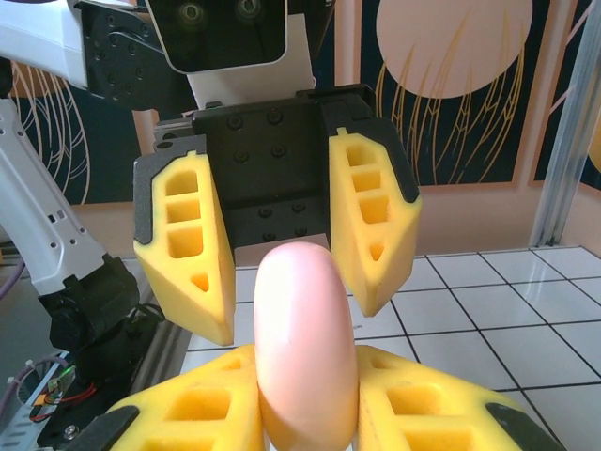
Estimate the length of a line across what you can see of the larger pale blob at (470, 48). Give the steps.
Real span ≈ 24.1 cm
Endpoints: (380, 48), (521, 48)
Span in the image = 521 − 380 = 141 px
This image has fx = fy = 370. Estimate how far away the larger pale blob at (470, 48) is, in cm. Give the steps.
Distance = focal length × real span / span in the image = 370 × 24.1 / 141 = 63.2 cm
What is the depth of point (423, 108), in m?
0.658
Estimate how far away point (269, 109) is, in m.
0.151
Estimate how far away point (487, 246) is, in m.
0.778
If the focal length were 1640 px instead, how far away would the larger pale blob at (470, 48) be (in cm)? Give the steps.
Distance = focal length × real span / span in the image = 1640 × 24.1 / 141 = 280.3 cm
